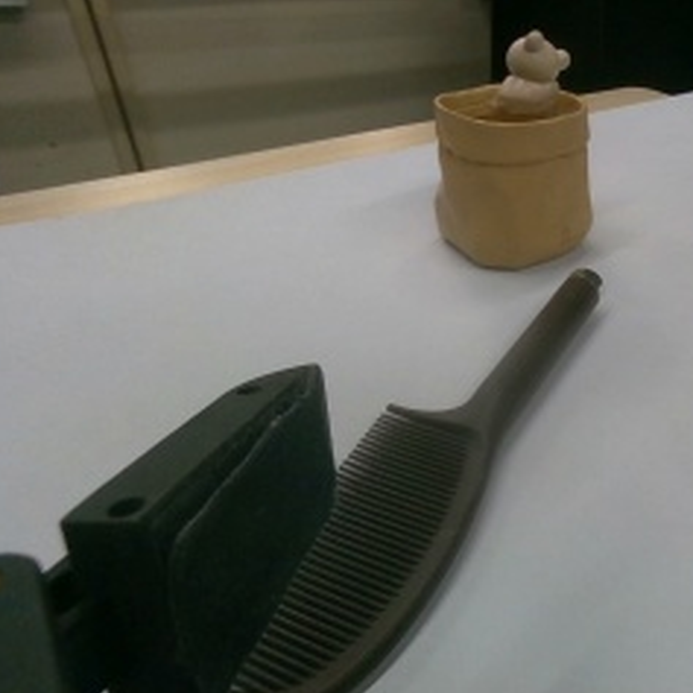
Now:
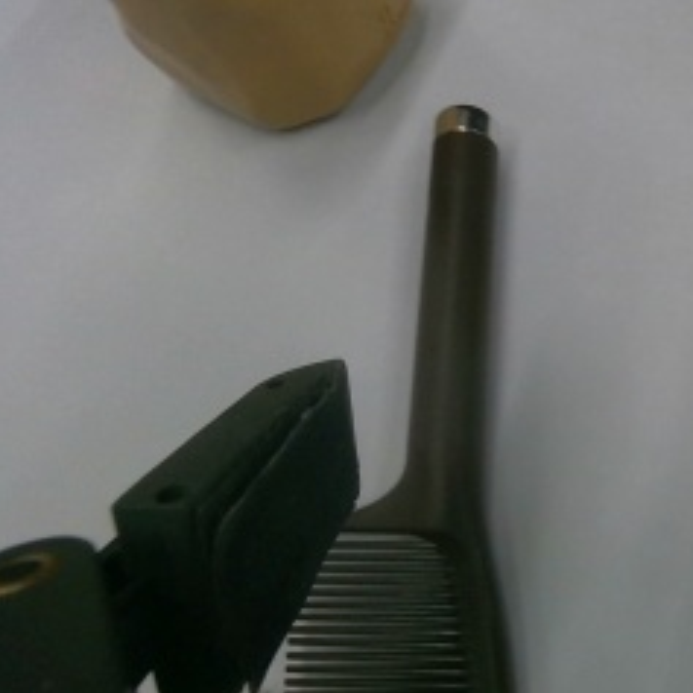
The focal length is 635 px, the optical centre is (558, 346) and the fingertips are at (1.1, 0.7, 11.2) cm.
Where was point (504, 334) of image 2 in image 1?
[559, 382]
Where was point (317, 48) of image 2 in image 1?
[525, 223]
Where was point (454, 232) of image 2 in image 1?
[554, 313]
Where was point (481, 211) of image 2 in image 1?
[574, 313]
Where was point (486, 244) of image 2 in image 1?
[570, 329]
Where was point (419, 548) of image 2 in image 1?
[454, 437]
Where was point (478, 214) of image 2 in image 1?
[572, 313]
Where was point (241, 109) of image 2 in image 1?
[468, 246]
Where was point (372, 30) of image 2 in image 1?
[556, 235]
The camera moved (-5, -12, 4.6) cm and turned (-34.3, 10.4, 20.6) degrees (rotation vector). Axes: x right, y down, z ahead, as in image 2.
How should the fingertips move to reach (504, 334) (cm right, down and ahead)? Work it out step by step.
Match in image 1: (559, 382)
Lens distortion: small
With the camera's turn undone = (559, 382) rotated by (34.3, -10.4, -20.6) degrees = (369, -10)
Shift in y = -10 - 334 = -344 px
Pixels from centre = -10 - 346 = -356 px
Depth = (focal length * move down - pixels from centre * move ahead) / shift = (635 * (-12) - (-356) * 4.6) / (-344) = (-7620 - (-1637.6)) / (-344) = -5982.4 / (-344) = 17.4 cm
Right of the camera = (x - centre x) * depth / focal length = (504 - 558) * 17.4 / 635 = -1.5 cm
Down from the camera = (y - centre y) * depth / focal length = (334 - 346) * 17.4 / 635 = -0.3 cm
From the fingertips = (right, down, depth) - fingertips = (-1.5, -0.3, 17.4) - (1.1, 0.7, 11.2) = (-2.6, -1.0, 6.2) cm
If I closed now, would that point be between the fingertips? no
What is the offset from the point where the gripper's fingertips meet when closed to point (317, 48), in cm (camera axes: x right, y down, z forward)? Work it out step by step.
Match in image 1: (525, 223)
Lens distortion: small
With the camera's turn undone = (525, 223) rotated by (34.3, -10.4, -20.6) degrees = (220, -242)
Shift in y = -242 - 48 = -290 px
Pixels from centre = -242 - 346 = -588 px
Depth = (focal length * move down - pixels from centre * move ahead) / shift = (635 * (-12) - (-588) * 4.6) / (-290) = (-7620 - (-2704.8)) / (-290) = -4915.2 / (-290) = 16.9 cm
Right of the camera = (x - centre x) * depth / focal length = (317 - 558) * 16.9 / 635 = -6.4 cm
Down from the camera = (y - centre y) * depth / focal length = (48 - 346) * 16.9 / 635 = -7.9 cm
From the fingertips = (right, down, depth) - fingertips = (-6.4, -7.9, 16.9) - (1.1, 0.7, 11.2) = (-7.5, -8.6, 5.7) cm
If I closed now, would that point be between the fingertips? no
